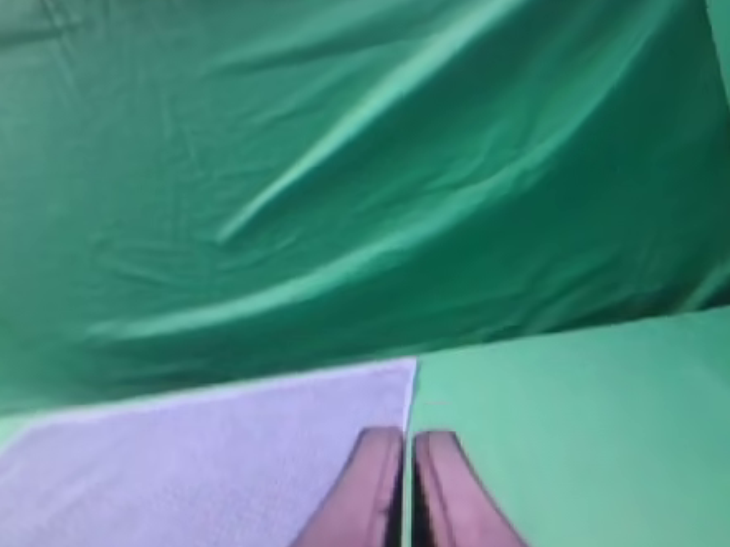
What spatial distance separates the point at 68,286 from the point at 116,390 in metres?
0.123

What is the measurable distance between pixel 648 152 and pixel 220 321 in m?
0.446

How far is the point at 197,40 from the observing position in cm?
74.4

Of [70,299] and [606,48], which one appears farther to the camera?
[70,299]

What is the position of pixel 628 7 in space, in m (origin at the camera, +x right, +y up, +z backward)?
(0.224, 0.227, -0.682)

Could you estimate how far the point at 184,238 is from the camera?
81.6cm

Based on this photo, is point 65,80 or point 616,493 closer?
point 616,493

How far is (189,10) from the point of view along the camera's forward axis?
735 mm

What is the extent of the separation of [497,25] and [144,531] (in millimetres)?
496

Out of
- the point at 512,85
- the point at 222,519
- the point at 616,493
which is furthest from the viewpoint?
the point at 512,85

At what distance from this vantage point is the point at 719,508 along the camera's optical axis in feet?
1.601

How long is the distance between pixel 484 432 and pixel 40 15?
1.778ft

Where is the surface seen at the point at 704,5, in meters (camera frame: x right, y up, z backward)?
(0.284, 0.224, -0.667)

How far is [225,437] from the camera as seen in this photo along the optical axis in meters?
0.728

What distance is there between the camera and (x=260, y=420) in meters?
0.741

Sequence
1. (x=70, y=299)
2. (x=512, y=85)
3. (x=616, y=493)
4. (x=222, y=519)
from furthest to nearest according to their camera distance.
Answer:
(x=70, y=299) → (x=512, y=85) → (x=222, y=519) → (x=616, y=493)

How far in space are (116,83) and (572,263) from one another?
45.8 cm

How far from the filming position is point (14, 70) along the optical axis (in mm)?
778

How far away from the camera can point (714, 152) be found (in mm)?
703

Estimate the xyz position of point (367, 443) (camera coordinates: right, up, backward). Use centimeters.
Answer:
(0.0, -2.3, -11.1)

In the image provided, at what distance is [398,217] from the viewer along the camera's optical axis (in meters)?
0.776

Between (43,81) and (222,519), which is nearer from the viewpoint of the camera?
(222,519)

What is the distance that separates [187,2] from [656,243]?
18.79 inches
